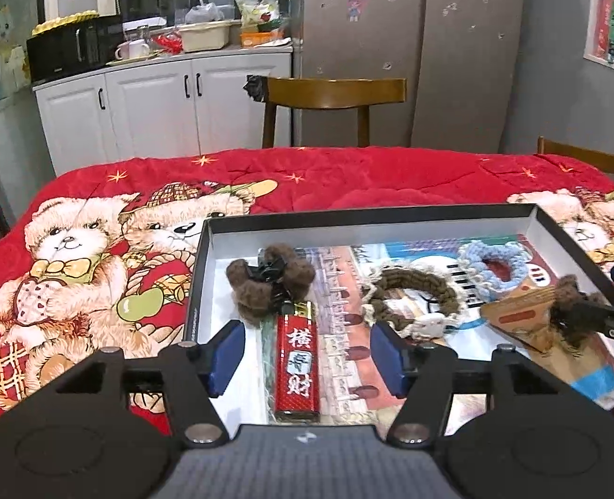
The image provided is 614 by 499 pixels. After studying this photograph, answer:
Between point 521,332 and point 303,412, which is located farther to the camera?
point 521,332

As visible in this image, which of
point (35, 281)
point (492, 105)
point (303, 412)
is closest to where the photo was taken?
point (303, 412)

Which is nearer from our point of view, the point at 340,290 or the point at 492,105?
the point at 340,290

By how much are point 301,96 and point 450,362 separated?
3.231 feet

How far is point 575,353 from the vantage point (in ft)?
0.654

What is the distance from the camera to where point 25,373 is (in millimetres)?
182

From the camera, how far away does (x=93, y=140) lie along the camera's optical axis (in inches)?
59.35

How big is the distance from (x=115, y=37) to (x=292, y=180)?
1.715m

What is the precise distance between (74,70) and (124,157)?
54.6 centimetres

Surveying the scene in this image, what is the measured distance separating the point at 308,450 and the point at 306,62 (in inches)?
51.01

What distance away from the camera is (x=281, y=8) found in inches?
58.01

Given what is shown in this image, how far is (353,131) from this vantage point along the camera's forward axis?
1.295 metres

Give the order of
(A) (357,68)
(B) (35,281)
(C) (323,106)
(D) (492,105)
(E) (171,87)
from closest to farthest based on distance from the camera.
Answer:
(B) (35,281)
(C) (323,106)
(A) (357,68)
(D) (492,105)
(E) (171,87)

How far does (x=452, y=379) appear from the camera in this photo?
8.1cm

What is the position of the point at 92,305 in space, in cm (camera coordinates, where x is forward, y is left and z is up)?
(24.2, 17.2, -4.5)

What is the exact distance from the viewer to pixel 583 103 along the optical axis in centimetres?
91.7

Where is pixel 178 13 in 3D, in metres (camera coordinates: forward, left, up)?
(1.578, 0.733, 1.334)

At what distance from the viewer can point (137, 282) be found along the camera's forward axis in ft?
0.869

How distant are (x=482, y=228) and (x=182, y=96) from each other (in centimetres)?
153.6

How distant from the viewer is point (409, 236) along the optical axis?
0.297 metres

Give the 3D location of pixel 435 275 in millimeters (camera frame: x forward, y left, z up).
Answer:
(245, -93, -19)

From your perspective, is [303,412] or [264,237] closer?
[303,412]

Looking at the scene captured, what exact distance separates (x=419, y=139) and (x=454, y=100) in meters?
0.227
